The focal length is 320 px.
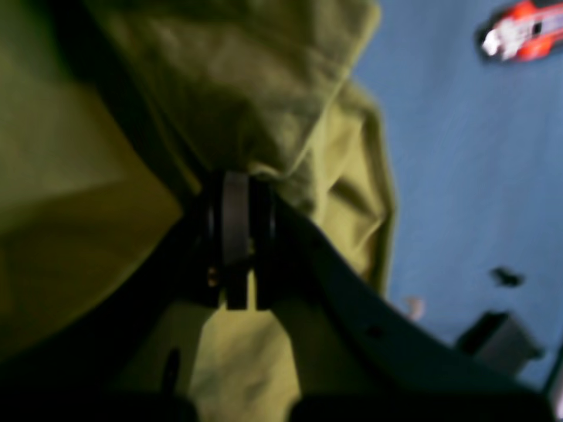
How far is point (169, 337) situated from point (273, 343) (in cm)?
11.5

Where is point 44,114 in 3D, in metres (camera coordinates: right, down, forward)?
(-0.095, -0.039, 0.118)

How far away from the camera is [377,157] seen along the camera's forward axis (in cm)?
17.6

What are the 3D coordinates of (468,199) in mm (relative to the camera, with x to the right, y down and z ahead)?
(110, -7, 205)

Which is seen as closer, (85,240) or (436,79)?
(85,240)

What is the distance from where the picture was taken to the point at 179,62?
0.109m

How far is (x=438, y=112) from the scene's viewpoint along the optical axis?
190mm

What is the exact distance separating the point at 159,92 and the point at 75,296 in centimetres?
9.4

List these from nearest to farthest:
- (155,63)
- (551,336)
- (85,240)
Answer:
(155,63) < (85,240) < (551,336)

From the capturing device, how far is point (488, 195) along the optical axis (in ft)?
0.689

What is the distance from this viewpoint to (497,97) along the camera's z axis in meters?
0.203

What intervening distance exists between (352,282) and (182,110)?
0.085 m

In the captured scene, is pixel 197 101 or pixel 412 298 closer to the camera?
pixel 197 101

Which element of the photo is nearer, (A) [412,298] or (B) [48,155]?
(B) [48,155]

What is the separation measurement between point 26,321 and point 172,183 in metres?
0.085

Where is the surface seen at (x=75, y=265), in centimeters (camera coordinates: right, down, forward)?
(-8.9, 2.3, 12.9)

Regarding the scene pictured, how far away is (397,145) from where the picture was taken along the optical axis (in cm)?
18.3

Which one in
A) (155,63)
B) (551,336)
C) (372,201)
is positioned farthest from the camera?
(551,336)

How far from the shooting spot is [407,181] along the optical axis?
18.8 centimetres

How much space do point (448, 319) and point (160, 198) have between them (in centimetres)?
18.8

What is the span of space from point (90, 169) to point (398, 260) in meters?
0.167

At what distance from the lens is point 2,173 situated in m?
0.115

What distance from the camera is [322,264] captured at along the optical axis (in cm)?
7.4
